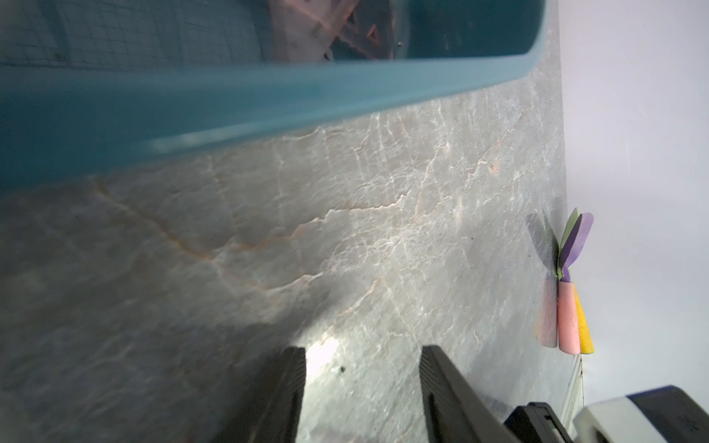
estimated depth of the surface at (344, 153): 11.4 cm
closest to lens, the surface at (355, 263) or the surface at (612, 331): The surface at (355, 263)
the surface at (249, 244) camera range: 8.7 cm
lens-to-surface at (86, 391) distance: 6.2 cm
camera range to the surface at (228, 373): 8.3 cm
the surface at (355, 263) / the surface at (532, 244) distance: 28.0 cm
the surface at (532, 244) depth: 30.1 cm
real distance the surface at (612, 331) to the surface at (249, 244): 67.7 cm
